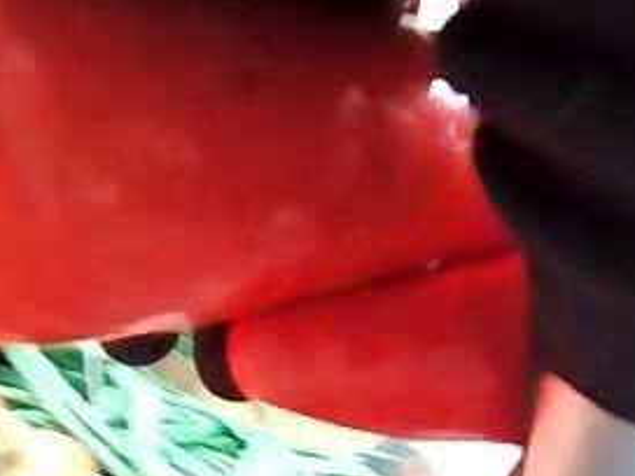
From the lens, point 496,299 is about 0.095 m away.
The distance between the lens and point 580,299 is 0.068 m.
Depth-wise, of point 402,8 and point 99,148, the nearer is point 99,148.
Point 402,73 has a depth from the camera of 0.092 m.
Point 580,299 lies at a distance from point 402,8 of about 0.051 m.
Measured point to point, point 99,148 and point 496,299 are 0.054 m apart.
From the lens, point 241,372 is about 0.100 m away.
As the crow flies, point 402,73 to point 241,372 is 0.046 m.
